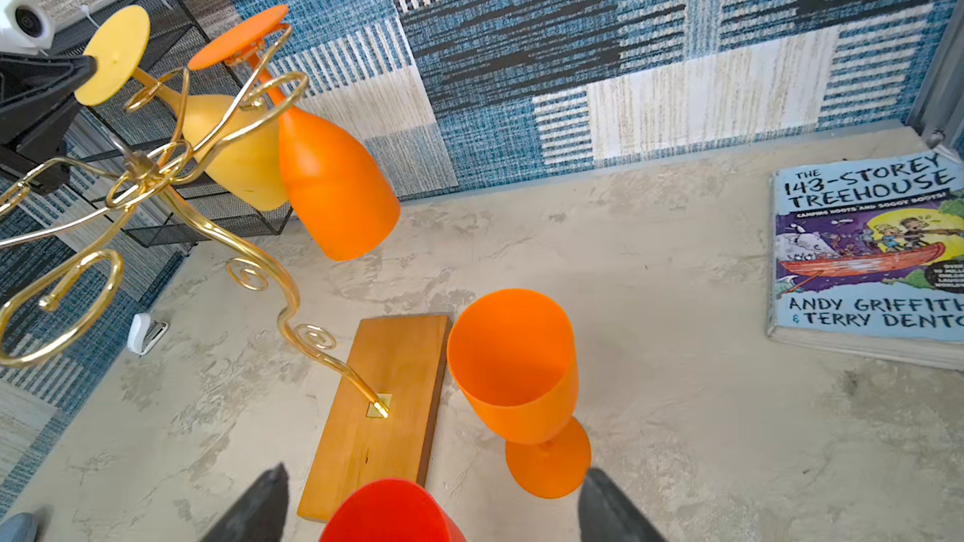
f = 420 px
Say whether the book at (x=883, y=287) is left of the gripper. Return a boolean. False
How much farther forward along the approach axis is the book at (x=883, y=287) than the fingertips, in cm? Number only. 23.6
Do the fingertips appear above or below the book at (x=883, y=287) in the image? Below
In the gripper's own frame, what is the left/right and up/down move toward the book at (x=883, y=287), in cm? 36.3 right; 8.3 down
